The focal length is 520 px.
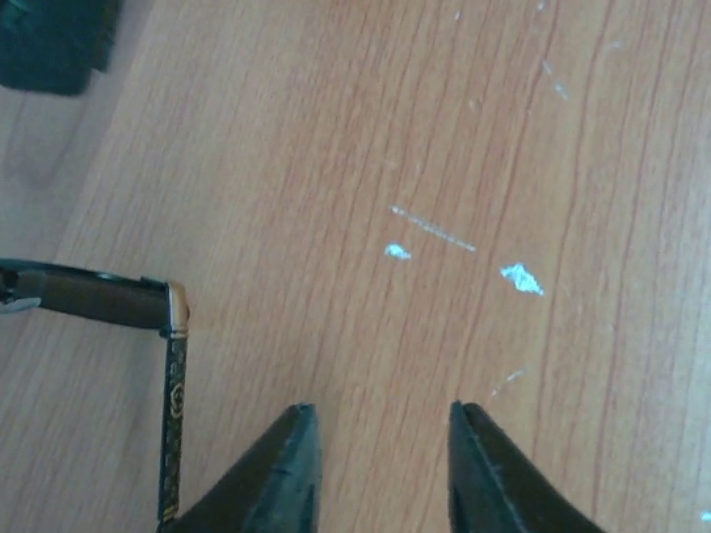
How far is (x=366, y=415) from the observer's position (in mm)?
153

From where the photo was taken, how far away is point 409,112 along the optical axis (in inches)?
6.59

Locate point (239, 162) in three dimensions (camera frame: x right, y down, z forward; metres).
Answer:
(-0.040, -0.036, 0.176)

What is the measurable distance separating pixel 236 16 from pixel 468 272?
0.415 ft

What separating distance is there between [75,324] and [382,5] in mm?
153

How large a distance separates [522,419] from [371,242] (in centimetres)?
6.8

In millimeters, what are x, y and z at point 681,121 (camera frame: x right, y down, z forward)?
(99, -44, 150)

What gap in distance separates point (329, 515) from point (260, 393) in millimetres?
41

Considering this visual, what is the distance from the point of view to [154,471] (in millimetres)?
163

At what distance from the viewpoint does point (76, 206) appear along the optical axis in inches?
7.32

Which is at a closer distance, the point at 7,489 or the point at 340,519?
the point at 340,519

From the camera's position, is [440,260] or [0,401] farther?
[0,401]

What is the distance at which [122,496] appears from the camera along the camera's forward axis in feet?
0.537

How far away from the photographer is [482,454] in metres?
0.074

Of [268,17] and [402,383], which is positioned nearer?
[402,383]

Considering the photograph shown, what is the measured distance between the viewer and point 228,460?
0.159 meters

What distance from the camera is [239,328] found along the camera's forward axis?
0.544 ft

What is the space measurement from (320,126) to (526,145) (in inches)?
2.67

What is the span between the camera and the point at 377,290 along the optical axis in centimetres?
15.9

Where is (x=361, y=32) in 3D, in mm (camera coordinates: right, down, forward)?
(2, -82, 176)

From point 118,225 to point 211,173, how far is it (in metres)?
0.038
